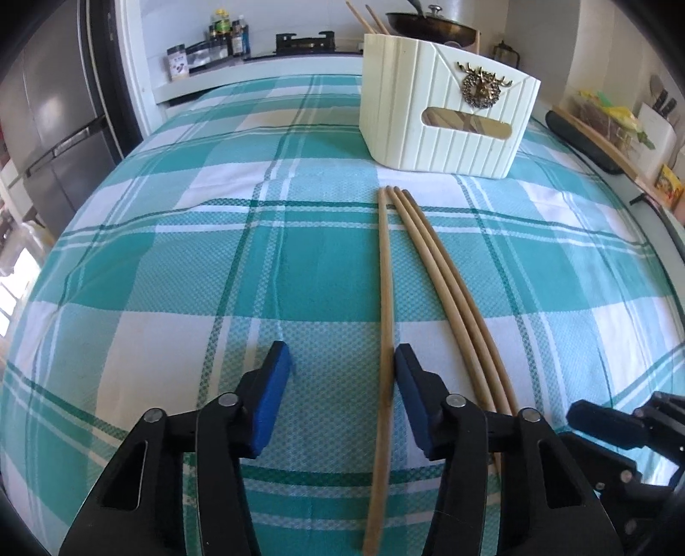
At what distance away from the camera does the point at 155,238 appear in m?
0.168

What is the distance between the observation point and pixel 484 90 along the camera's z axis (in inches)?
5.86

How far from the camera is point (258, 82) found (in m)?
0.464

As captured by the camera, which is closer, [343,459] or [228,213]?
[343,459]

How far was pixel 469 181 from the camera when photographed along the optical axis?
0.220 m

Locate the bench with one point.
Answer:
[621,278]

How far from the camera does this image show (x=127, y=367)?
0.111m

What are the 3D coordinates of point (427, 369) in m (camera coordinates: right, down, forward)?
(0.043, 0.042, 0.121)

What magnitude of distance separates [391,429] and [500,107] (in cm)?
25.7

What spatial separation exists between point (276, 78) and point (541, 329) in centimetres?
67.7

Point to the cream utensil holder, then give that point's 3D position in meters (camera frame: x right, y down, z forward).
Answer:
(445, 116), at (0.088, -0.140, 0.176)

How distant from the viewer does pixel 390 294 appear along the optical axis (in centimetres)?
14.4

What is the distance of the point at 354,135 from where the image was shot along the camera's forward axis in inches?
10.58

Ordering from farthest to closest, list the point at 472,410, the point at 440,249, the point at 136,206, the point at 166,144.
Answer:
the point at 166,144 > the point at 136,206 > the point at 440,249 > the point at 472,410

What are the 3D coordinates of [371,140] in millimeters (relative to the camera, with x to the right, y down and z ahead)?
(31, -138, 229)

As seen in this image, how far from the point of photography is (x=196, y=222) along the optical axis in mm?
178

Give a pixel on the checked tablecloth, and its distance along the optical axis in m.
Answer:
(171, 265), 0.154 m

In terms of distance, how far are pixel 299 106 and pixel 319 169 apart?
0.710 ft

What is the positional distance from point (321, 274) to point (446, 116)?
0.169 metres

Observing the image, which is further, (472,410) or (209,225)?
(209,225)
